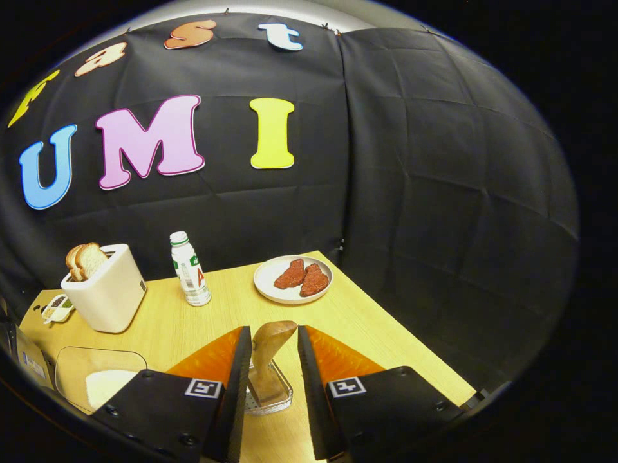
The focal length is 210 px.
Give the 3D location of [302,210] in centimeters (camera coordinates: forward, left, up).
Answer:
(78.5, 2.4, 9.0)

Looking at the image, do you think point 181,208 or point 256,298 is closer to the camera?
point 256,298

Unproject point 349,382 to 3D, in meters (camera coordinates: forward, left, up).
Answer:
(0.067, -0.022, -0.074)

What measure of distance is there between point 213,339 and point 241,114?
73.4cm

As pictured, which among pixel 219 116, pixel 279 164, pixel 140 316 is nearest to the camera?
pixel 140 316

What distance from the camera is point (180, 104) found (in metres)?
0.445

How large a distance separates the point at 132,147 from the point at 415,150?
1.019 metres

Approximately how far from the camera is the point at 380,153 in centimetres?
80.5

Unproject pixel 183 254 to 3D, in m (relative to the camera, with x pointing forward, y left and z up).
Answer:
(0.365, 0.256, -0.053)

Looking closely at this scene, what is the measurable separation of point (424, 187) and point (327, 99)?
0.565 meters

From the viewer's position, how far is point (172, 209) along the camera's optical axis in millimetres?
544

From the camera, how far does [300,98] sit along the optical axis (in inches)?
25.57

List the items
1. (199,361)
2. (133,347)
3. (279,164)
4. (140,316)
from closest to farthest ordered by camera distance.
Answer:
1. (199,361)
2. (133,347)
3. (140,316)
4. (279,164)

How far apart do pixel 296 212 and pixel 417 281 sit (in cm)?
59.8

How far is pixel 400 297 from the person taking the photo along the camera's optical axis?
0.822 metres

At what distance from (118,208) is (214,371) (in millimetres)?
682

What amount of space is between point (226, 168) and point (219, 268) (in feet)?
1.304

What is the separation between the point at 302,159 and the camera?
0.726 m

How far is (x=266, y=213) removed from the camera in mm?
713

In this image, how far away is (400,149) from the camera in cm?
74.5

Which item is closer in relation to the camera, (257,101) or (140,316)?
(140,316)

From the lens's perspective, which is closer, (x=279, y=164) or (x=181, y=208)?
(x=181, y=208)

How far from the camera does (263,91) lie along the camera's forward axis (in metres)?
0.572
